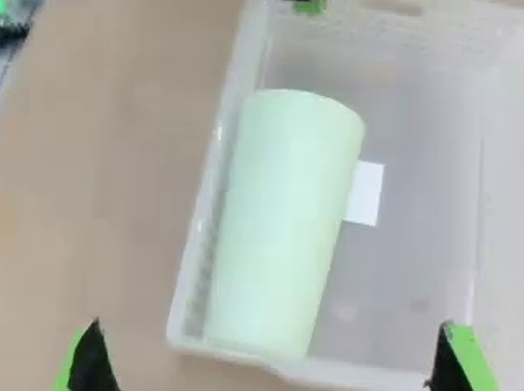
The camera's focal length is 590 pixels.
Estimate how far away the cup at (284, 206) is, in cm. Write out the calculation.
Physical size ≈ 15.4 cm
Opposite edges: (254, 349), (309, 92)
Apparent size = √((309 − 254)² + (349 − 92)²) = 263 px
Depth = focal length × physical size ÷ apparent size = 590 × 15.4 ÷ 263 = 34.5 cm
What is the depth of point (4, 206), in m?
0.423
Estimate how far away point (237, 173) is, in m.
0.352
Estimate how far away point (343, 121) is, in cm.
36.1
